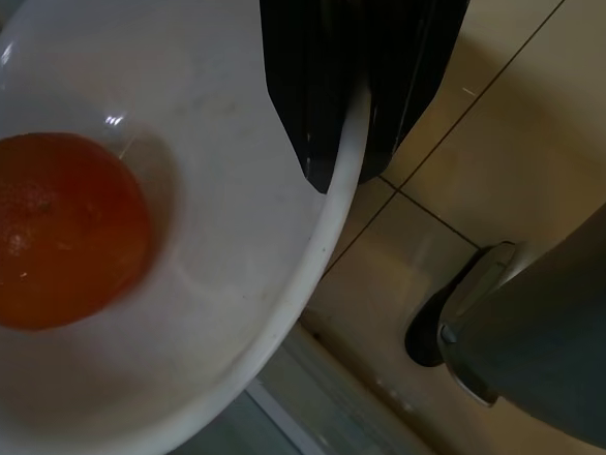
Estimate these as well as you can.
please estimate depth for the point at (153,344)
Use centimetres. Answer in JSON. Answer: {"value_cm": 13.1}
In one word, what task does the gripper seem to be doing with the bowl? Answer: Holding
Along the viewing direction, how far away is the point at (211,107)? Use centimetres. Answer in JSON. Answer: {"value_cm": 14.9}
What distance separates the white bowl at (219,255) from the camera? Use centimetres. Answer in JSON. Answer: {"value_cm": 13.5}
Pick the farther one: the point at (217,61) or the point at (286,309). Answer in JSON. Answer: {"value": "point at (217,61)"}
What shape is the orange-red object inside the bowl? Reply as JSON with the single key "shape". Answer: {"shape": "round"}
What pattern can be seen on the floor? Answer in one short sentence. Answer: The floor has thin dark lines crossing between pale tiles.
